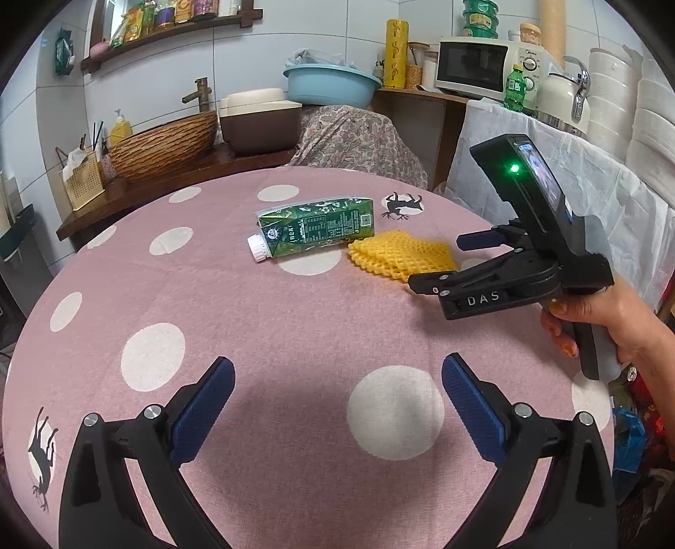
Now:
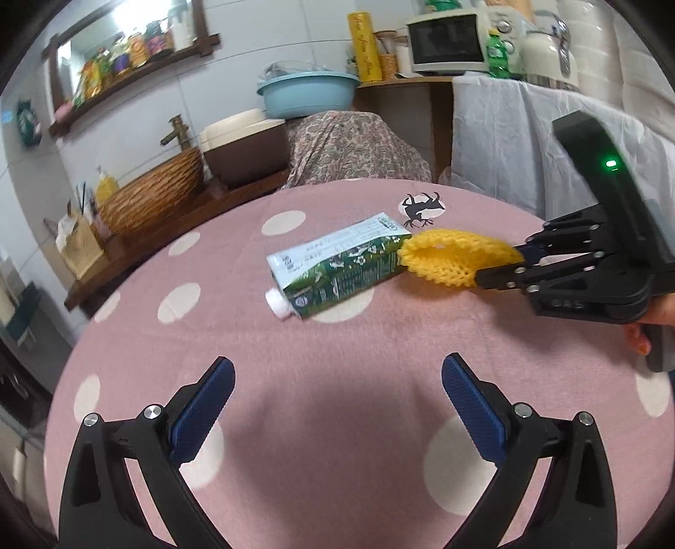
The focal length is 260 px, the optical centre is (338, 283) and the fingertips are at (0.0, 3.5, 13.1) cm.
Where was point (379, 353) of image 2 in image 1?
[331, 305]
